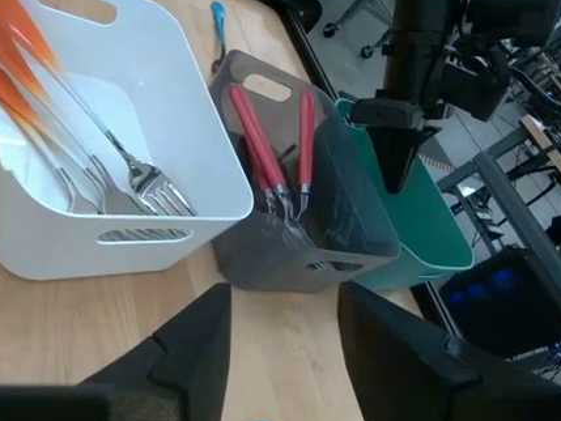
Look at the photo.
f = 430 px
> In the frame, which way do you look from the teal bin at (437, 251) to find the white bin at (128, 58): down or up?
up
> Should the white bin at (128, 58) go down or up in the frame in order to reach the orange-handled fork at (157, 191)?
down
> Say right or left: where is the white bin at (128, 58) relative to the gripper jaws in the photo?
left
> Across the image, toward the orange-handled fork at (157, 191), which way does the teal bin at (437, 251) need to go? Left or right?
left
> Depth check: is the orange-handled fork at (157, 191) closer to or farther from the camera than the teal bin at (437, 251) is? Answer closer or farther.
closer
